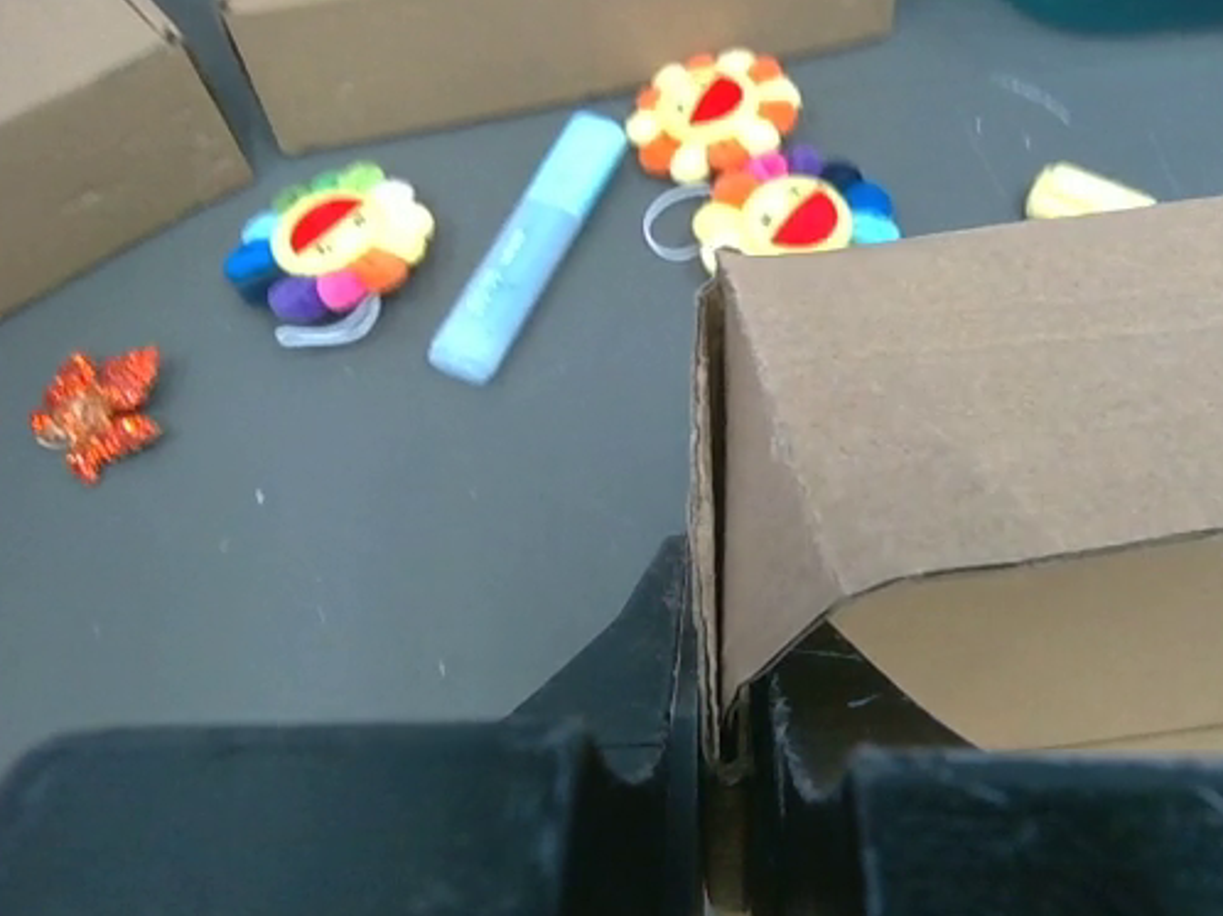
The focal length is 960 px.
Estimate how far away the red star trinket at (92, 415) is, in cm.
29.3
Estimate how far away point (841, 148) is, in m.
0.388
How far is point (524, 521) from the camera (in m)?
0.305
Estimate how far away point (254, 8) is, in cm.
32.7
